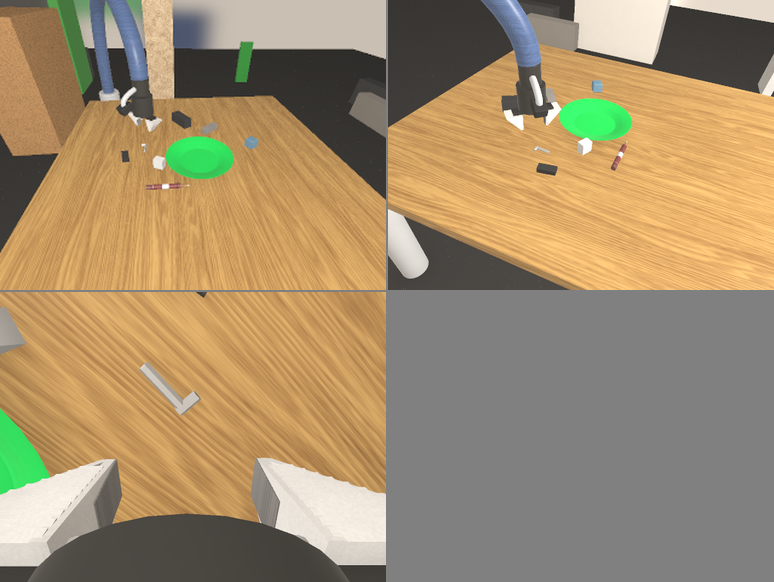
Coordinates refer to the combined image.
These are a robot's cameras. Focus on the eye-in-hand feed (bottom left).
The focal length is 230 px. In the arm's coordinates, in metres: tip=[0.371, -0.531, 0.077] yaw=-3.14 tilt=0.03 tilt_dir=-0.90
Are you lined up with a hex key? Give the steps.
Hex key: pixel (169, 390)
Going straight down, the gripper lands at: (187, 417)
Offset right in the image ~ -0.011 m
Offset up in the image ~ 0.020 m
Image right, in the arm's axes = (cos(yaw), sin(yaw)) = (cos(-3.14), sin(-3.14)) = (-1.000, -0.002)
Image up, in the arm's axes = (-sin(yaw), cos(yaw)) = (0.002, -1.000)
Move = offset right * image right + offset up * image up = -0.011 * (-1.000, -0.002) + 0.020 * (0.002, -1.000) = (0.011, -0.020) m
New position = tip + move = (0.371, -0.531) + (0.011, -0.020) = (0.382, -0.551) m
Length of the move = sqrt(0.011**2 + (-0.020)**2) = 0.023 m
Lined up (within 0.02 m)? 0.023 >= 0.02, so no
